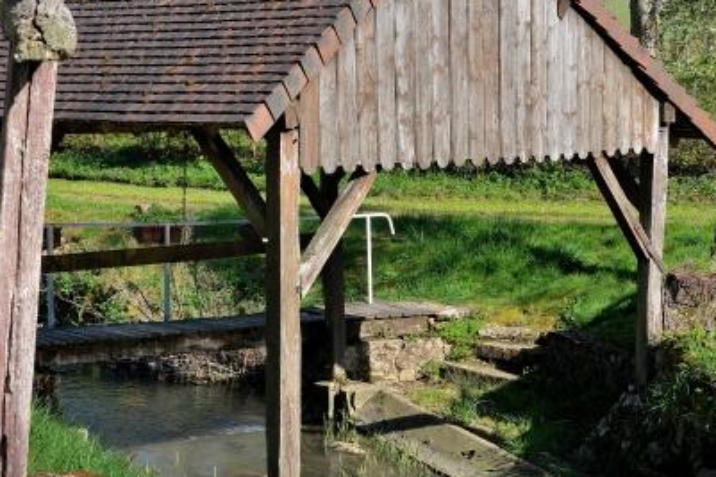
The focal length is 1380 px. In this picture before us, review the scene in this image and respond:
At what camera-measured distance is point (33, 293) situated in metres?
5.79

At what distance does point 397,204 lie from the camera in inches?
891

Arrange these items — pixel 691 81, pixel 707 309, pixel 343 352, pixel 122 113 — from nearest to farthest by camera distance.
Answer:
pixel 122 113 < pixel 707 309 < pixel 343 352 < pixel 691 81

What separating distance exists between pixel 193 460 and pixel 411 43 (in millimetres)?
4959

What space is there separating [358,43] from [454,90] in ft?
3.47

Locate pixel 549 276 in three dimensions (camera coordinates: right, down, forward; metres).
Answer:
(2.27, 0.45, 16.36)

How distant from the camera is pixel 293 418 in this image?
32.9 feet

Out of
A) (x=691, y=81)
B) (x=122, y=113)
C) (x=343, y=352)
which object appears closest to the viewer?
(x=122, y=113)

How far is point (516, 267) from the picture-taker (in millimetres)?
16841

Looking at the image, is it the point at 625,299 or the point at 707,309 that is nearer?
the point at 707,309

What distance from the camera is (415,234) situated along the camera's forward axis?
1876 centimetres

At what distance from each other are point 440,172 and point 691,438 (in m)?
13.9

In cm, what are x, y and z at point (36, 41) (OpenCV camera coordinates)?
(-131, -80, 567)

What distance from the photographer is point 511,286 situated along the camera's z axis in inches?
651

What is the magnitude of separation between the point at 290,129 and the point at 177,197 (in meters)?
13.4

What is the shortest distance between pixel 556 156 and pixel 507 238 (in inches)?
240

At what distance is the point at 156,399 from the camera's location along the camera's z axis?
1570 centimetres

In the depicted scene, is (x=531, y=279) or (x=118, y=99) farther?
(x=531, y=279)

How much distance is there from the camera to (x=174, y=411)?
15.0m

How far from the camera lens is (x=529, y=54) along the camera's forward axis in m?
11.2

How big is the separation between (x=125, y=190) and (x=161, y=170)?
1.74 meters

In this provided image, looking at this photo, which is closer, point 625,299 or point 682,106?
point 682,106

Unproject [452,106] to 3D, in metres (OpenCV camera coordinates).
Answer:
(0.75, -1.04, 10.84)
